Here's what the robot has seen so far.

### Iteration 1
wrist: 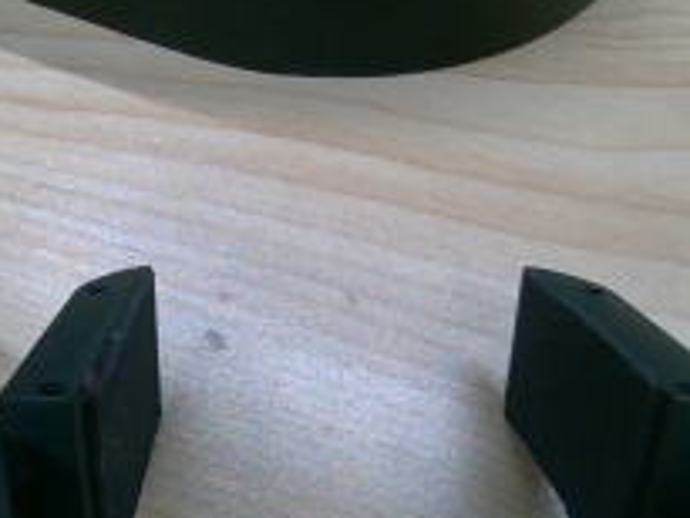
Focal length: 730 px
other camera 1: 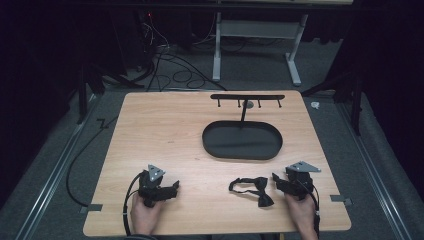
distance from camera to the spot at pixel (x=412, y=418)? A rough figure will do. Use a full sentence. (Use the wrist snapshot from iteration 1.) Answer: Looking through the camera, the spot at pixel (x=412, y=418) is about 11 centimeters away.
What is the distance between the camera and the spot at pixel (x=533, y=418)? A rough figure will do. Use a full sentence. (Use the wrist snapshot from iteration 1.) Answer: Looking through the camera, the spot at pixel (x=533, y=418) is about 9 centimeters away.

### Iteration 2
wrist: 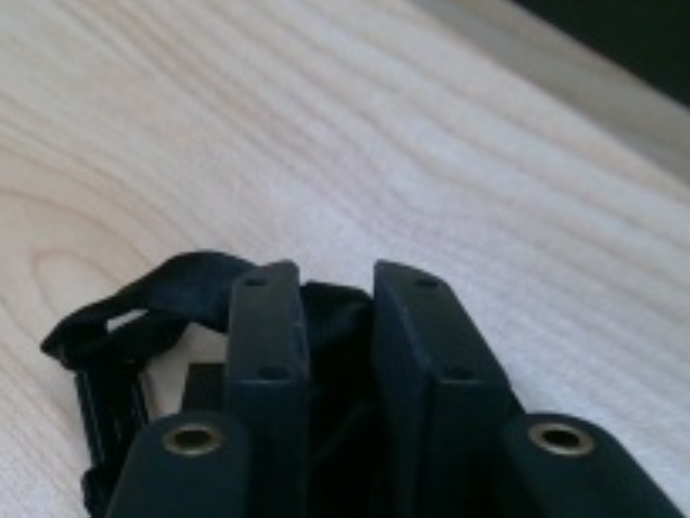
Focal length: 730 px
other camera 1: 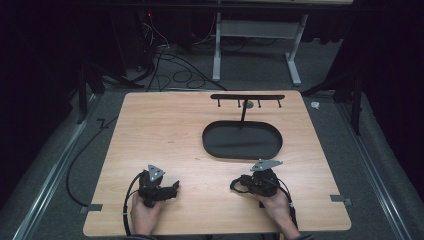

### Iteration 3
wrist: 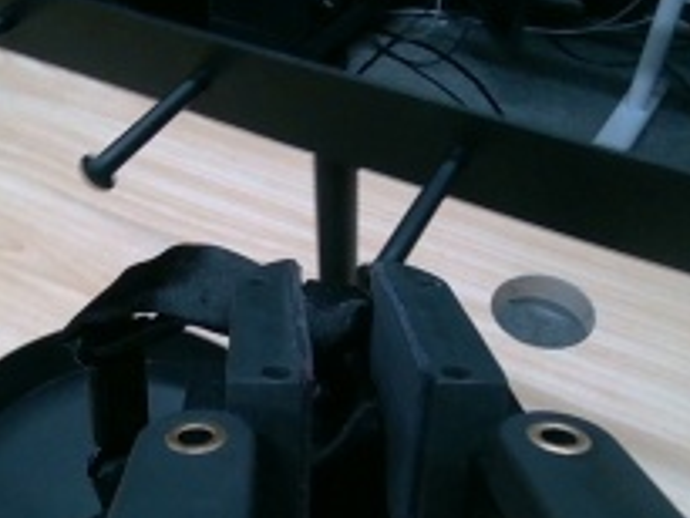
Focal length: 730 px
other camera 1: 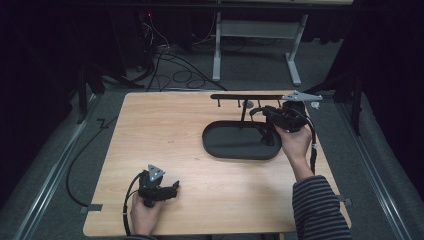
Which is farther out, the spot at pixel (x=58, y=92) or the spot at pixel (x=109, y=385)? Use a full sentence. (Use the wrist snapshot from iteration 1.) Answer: Between the spot at pixel (x=58, y=92) and the spot at pixel (x=109, y=385), the more distant from the lens is the spot at pixel (x=58, y=92).
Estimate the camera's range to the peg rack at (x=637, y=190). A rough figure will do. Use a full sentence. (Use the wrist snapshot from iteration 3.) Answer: The peg rack at (x=637, y=190) appears at a camera distance of 15 centimeters.
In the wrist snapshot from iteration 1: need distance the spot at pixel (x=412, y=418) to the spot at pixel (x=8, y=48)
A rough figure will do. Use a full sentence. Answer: The distance separating the spot at pixel (x=412, y=418) and the spot at pixel (x=8, y=48) is roughly 11 centimeters.
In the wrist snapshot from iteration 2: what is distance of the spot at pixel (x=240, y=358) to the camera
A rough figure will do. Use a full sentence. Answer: Relative to the camera, the spot at pixel (x=240, y=358) sits at a depth of 8 centimeters.
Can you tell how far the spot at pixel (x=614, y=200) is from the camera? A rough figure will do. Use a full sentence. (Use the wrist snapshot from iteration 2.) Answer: Seen from the camera, the spot at pixel (x=614, y=200) lies at a depth of 14 centimeters.
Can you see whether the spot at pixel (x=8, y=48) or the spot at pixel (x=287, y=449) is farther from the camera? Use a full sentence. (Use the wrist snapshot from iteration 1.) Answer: Measured from the camera, the farther of the spot at pixel (x=8, y=48) and the spot at pixel (x=287, y=449) is the spot at pixel (x=8, y=48).
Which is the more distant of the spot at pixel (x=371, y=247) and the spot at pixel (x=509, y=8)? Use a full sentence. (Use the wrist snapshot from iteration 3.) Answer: Between the spot at pixel (x=371, y=247) and the spot at pixel (x=509, y=8), the greater distance from the camera belongs to the spot at pixel (x=509, y=8).
